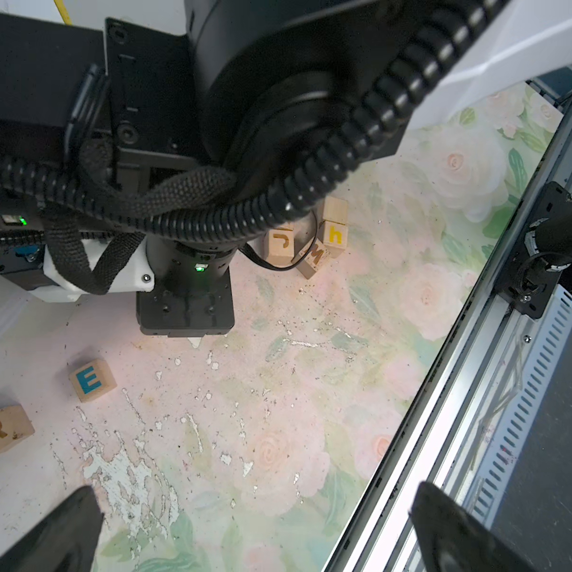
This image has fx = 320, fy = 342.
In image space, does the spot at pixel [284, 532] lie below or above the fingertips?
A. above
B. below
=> B
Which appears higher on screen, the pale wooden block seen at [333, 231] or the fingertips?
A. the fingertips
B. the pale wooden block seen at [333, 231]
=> B
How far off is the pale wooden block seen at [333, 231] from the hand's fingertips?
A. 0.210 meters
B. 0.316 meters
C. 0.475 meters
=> B
